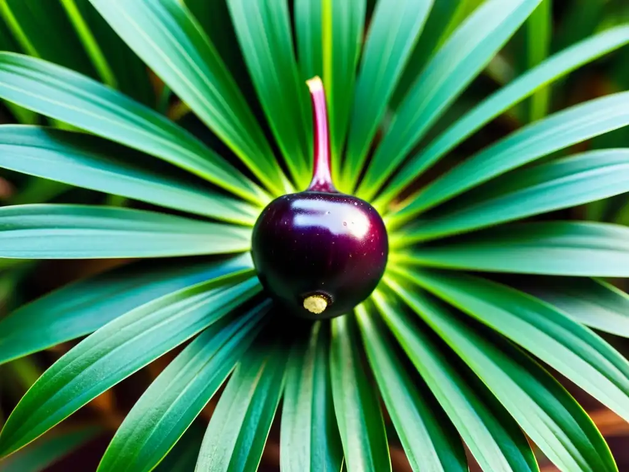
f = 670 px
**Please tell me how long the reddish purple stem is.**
1.2 cm, roughly.

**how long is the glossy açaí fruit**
close to 2.2 cm

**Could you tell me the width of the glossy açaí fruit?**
I'd say 1.2 cm.

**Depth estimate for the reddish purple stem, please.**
The depth is 7.0 cm.

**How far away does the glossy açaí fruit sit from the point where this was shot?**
Close to 6.1 cm.

